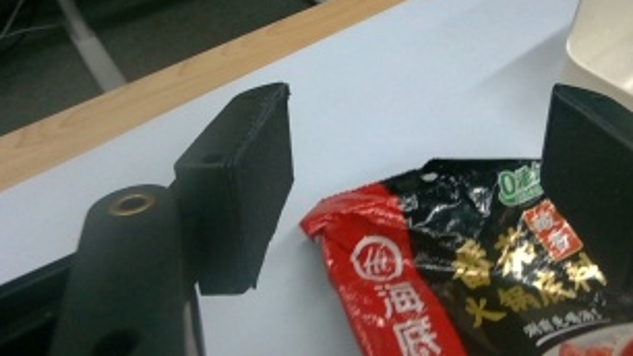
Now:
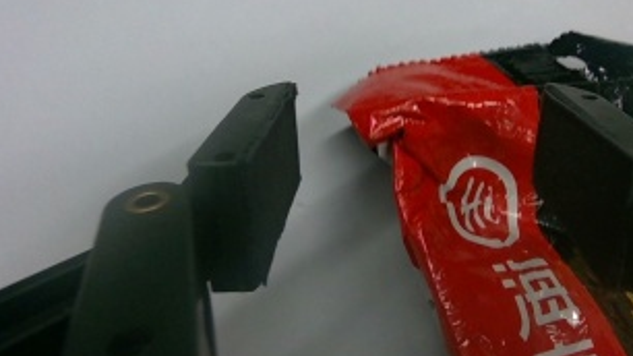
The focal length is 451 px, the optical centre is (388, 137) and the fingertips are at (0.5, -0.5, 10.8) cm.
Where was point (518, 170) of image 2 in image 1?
[394, 240]
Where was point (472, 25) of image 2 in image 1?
[380, 164]
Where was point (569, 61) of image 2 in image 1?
[429, 176]
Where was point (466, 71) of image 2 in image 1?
[368, 192]
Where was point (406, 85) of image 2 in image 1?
[332, 206]
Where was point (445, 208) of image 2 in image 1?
[353, 264]
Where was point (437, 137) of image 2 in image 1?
[342, 232]
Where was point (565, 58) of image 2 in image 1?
[427, 175]
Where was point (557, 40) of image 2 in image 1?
[426, 164]
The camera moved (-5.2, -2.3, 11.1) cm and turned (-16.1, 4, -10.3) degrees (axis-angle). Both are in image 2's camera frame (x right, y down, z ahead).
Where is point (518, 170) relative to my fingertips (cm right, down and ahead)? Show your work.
In image 1: (394, 240)
Lens distortion: small
With the camera's turn undone = (394, 240) rotated by (16.1, -4, 10.3) degrees = (356, 109)
Disparity in x = 356 - 518 = -162 px
Pixels from centre = 356 - 388 = -32 px
Depth = (focal length * move right - pixels from centre * move ahead) / disparity = (451 * (-5.2) - (-32) * 11.1) / (-162) = (-2345.2 - (-355.2)) / (-162) = -1990 / (-162) = 12.3 cm
Right of the camera = (x - centre x) * depth / focal length = (518 - 388) * 12.3 / 451 = 3.5 cm
Down from the camera = (y - centre y) * depth / focal length = (170 - 137) * 12.3 / 451 = 0.9 cm
From the fingertips = (right, down, depth) - fingertips = (3.5, 0.9, 12.3) - (0.5, -0.5, 10.8) = (3.0, 1.4, 1.5) cm
Between the fingers? maybe
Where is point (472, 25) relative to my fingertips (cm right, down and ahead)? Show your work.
In image 1: (380, 164)
Lens distortion: small
With the camera's turn undone = (380, 164) rotated by (16.1, -4, 10.3) degrees = (355, 31)
Disparity in x = 355 - 472 = -117 px
Pixels from centre = 355 - 388 = -33 px
Depth = (focal length * move right - pixels from centre * move ahead) / disparity = (451 * (-5.2) - (-33) * 11.1) / (-117) = (-2345.2 - (-366.3)) / (-117) = -1978.9 / (-117) = 16.9 cm
Right of the camera = (x - centre x) * depth / focal length = (472 - 388) * 16.9 / 451 = 3.1 cm
Down from the camera = (y - centre y) * depth / focal length = (25 - 137) * 16.9 / 451 = -4.2 cm
From the fingertips = (right, down, depth) - fingertips = (3.1, -4.2, 16.9) - (0.5, -0.5, 10.8) = (2.6, -3.7, 6.1) cm
Between the fingers? no
